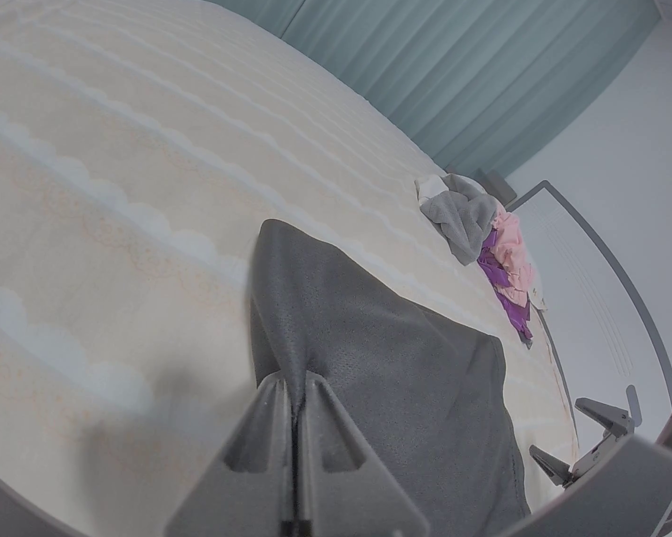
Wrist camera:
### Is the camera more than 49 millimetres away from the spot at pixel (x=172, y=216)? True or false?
true

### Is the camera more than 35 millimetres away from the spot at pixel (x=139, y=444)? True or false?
true

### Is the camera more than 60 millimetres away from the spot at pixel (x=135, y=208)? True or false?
true

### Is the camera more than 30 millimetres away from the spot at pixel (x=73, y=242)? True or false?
true

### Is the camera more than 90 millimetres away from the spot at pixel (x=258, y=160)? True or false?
true

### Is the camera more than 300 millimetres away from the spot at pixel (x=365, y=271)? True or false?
false

